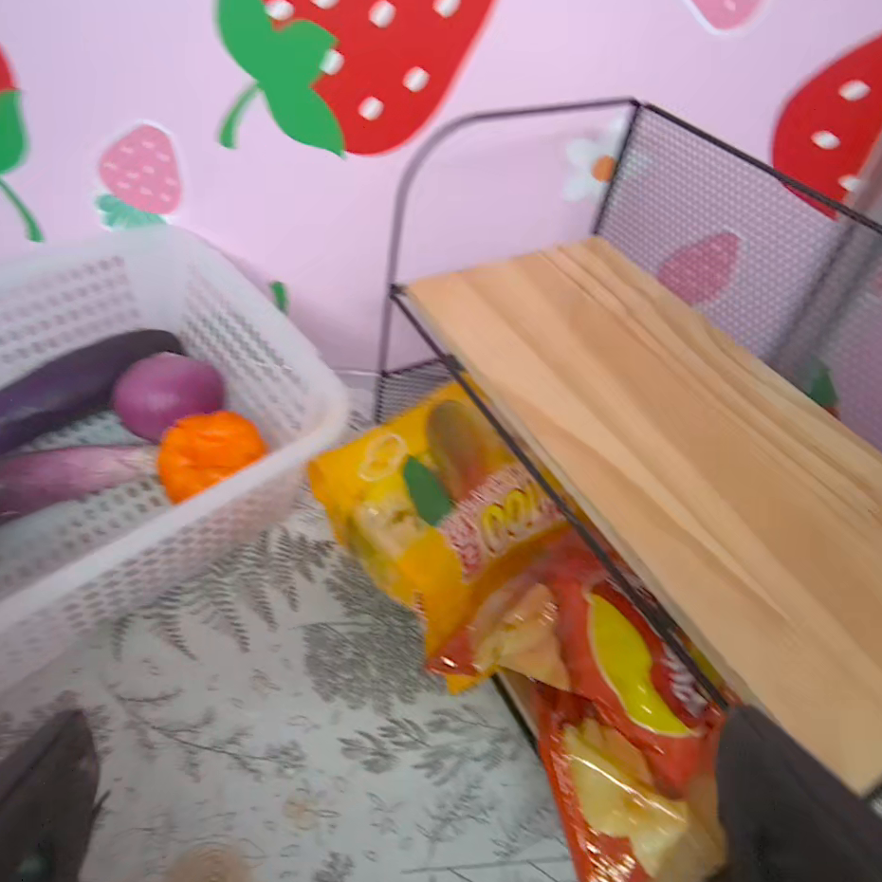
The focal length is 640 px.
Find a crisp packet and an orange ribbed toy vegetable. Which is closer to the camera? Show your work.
Crisp packet: at (621, 819), depth ≈ 26.5 cm
Orange ribbed toy vegetable: at (211, 444), depth ≈ 40.3 cm
Comparison: 26.5 < 40.3
Closer to the camera: crisp packet
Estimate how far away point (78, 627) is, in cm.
34.6
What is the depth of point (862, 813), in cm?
7.0
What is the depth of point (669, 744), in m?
0.262
